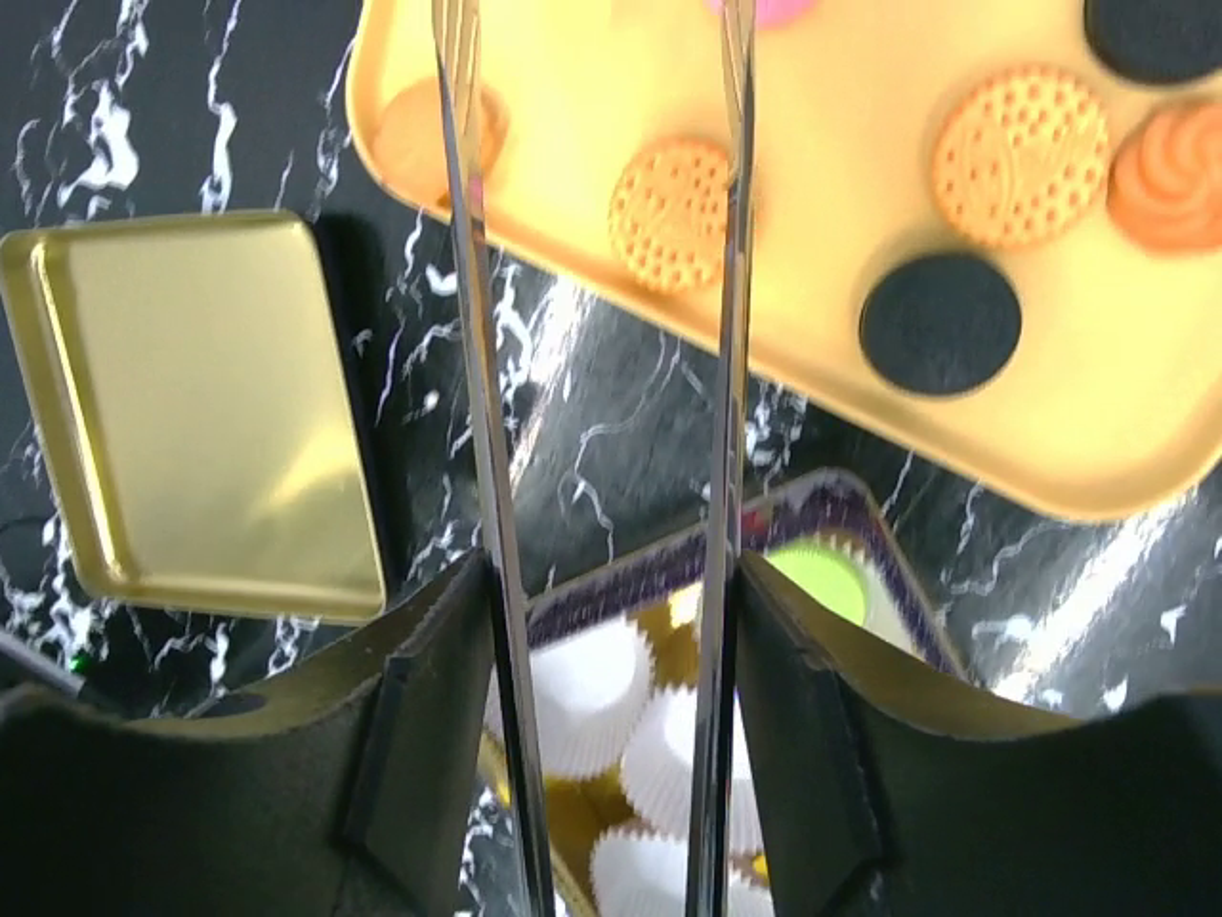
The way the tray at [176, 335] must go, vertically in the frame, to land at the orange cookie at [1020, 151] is up.
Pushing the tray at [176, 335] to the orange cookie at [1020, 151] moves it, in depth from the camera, closer
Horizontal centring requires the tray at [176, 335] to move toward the right.
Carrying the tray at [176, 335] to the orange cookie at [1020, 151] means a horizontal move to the right in the frame.
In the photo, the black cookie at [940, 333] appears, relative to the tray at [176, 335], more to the right.
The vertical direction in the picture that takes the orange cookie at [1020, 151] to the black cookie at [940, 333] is down.
